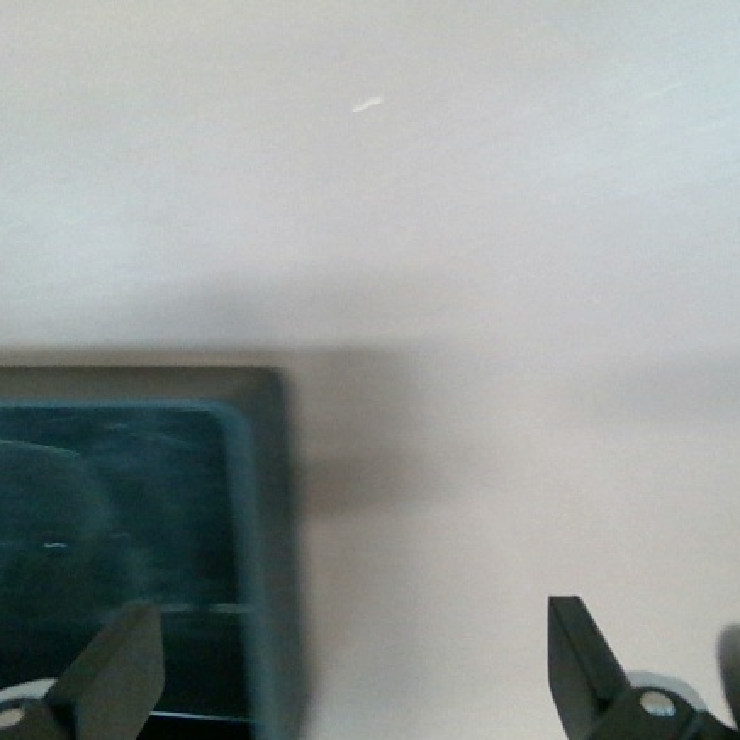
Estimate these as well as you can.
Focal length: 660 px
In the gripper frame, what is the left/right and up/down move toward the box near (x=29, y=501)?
left 19.9 cm, down 4.1 cm
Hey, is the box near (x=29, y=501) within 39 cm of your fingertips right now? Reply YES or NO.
YES
